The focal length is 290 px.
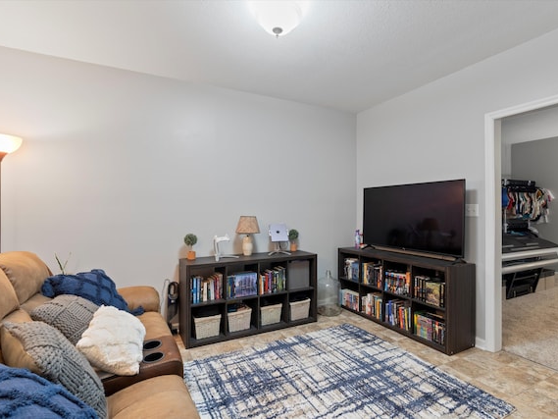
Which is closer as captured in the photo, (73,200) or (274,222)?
(73,200)

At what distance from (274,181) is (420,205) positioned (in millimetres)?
1624

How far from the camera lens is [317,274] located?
11.6 ft

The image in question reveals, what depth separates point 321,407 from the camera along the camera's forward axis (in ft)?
6.12

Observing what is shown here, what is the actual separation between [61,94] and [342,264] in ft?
11.4

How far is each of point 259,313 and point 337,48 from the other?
2.59 metres

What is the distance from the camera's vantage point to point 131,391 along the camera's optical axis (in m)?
1.33

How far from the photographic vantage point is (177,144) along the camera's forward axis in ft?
9.93

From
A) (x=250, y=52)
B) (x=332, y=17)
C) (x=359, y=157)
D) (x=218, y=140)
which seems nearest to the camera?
(x=332, y=17)

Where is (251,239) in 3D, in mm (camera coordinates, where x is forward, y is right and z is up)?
(3333, -317, -347)

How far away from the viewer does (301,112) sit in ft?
12.3

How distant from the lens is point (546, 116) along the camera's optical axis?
417 cm

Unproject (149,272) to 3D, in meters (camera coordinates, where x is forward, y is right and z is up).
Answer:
(2.89, -1.29, -0.63)

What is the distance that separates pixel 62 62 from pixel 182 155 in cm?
128

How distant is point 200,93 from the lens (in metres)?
3.14

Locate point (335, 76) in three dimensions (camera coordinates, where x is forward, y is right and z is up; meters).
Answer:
(2.97, 0.57, 1.35)

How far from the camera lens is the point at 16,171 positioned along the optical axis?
240cm

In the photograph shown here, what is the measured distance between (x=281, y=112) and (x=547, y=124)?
4.12 meters

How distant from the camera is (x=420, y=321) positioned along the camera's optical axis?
2.84 m

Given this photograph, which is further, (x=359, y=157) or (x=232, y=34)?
(x=359, y=157)

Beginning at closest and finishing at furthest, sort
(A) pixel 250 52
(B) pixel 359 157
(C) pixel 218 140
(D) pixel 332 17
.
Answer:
1. (D) pixel 332 17
2. (A) pixel 250 52
3. (C) pixel 218 140
4. (B) pixel 359 157

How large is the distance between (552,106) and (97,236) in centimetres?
399

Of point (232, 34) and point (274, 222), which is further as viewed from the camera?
point (274, 222)
